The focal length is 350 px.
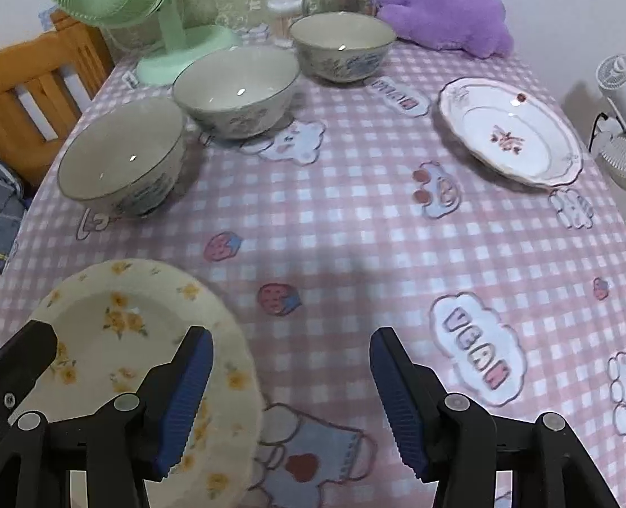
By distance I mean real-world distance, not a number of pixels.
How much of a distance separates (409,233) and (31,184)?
1060mm

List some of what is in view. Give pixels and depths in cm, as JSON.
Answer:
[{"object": "red motif", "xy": [507, 138], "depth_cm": 33.5}]

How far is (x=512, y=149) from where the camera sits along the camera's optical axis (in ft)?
1.068

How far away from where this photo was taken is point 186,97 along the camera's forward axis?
301 millimetres

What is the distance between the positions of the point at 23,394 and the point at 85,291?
0.157 metres

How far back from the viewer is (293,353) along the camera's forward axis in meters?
0.235

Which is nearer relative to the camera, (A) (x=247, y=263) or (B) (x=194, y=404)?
(B) (x=194, y=404)

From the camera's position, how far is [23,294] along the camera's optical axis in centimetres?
25.9

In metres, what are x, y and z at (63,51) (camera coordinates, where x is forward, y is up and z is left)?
(0.450, 0.392, 0.474)

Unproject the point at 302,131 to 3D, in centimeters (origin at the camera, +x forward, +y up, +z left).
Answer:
(35.0, 13.0, 1.1)

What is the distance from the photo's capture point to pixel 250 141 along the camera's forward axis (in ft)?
1.134

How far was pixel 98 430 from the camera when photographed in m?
0.061

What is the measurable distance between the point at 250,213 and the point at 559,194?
0.322 metres

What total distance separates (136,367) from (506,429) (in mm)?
227

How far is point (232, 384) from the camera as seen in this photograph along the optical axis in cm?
18.3

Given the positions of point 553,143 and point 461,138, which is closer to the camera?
point 461,138

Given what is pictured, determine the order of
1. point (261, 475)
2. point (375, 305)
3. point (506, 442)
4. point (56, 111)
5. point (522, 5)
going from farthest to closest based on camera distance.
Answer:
point (56, 111), point (522, 5), point (375, 305), point (261, 475), point (506, 442)

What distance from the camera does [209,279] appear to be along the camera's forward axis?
0.266 metres
